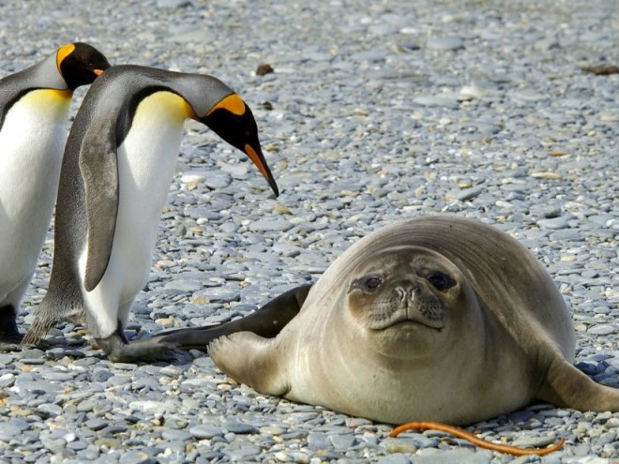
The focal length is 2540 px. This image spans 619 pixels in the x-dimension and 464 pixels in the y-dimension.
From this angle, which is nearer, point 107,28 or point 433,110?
point 433,110

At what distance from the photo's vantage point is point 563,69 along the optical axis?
73.8 feet

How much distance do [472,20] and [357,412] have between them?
709 inches

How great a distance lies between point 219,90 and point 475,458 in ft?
8.25

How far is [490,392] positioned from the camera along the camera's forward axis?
8090mm

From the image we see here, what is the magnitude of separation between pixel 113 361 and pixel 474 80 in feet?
38.9

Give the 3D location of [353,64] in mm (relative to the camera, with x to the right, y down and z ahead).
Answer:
(378, -1456, 22034)

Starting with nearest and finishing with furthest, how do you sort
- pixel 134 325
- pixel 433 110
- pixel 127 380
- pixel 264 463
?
pixel 264 463
pixel 127 380
pixel 134 325
pixel 433 110

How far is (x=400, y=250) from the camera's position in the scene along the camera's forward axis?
26.9 feet

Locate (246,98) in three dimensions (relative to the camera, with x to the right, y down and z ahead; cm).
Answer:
(-49, -103, 1961)

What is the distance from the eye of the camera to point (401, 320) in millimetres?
7439

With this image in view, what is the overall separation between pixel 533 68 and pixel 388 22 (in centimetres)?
314

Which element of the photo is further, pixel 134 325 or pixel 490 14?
pixel 490 14

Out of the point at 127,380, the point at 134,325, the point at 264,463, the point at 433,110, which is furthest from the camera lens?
the point at 433,110

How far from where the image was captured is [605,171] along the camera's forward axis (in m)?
17.0

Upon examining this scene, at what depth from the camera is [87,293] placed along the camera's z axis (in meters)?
9.50

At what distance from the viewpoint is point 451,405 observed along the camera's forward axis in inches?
313

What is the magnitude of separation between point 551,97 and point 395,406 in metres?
12.9

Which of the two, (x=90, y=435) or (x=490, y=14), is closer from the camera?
(x=90, y=435)

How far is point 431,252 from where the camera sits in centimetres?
824

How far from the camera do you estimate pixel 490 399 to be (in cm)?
811

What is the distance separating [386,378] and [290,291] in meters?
2.17

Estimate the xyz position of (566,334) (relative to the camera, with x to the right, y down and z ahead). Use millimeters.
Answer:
(921, 366, 9092)
